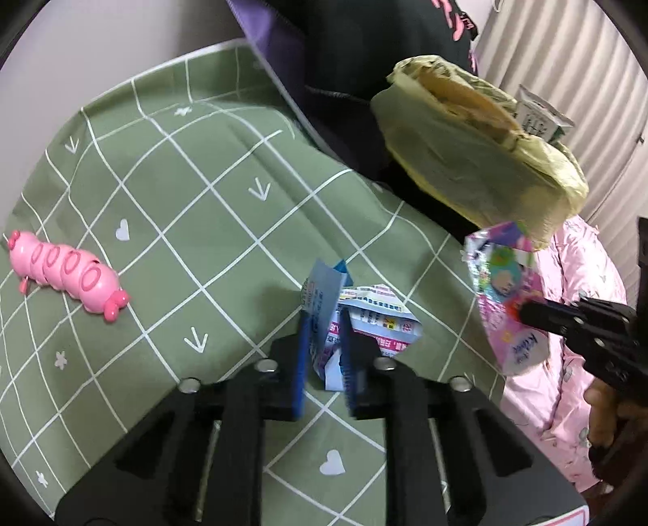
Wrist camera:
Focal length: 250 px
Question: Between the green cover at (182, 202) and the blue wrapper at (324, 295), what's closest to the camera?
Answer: The blue wrapper.

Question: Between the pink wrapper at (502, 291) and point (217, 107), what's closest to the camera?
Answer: The pink wrapper at (502, 291).

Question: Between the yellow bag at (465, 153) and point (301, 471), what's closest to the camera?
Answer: Point (301, 471).

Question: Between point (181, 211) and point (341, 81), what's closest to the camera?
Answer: Point (181, 211).

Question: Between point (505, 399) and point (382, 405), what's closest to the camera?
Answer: Point (382, 405).

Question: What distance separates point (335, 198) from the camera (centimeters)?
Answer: Around 16.4 centimeters.

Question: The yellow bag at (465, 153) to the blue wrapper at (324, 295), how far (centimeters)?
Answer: Around 14.6 centimeters.

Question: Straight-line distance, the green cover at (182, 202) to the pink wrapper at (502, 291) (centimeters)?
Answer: Around 22.9 centimeters.

